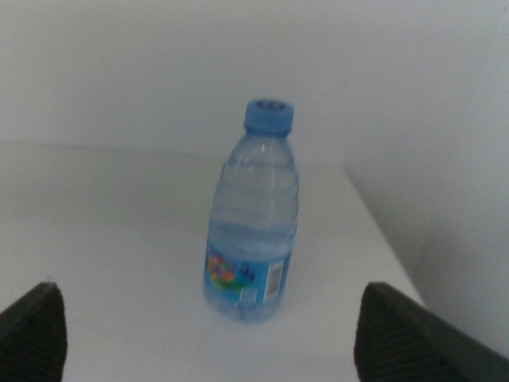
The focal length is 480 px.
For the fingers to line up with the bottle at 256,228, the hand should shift 4.1 cm to the right.
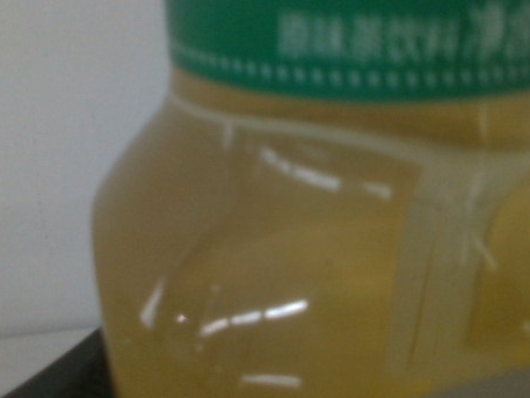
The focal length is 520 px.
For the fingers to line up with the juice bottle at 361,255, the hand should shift 3.0 cm to the right.
